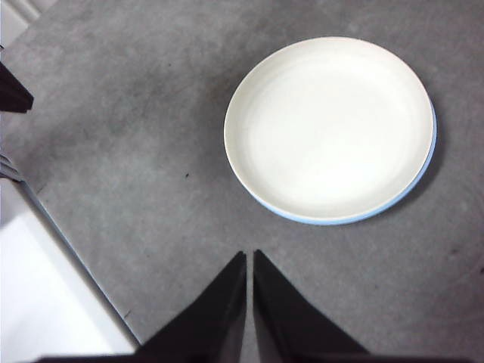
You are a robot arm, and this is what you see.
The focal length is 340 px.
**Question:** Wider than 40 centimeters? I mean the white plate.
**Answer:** No.

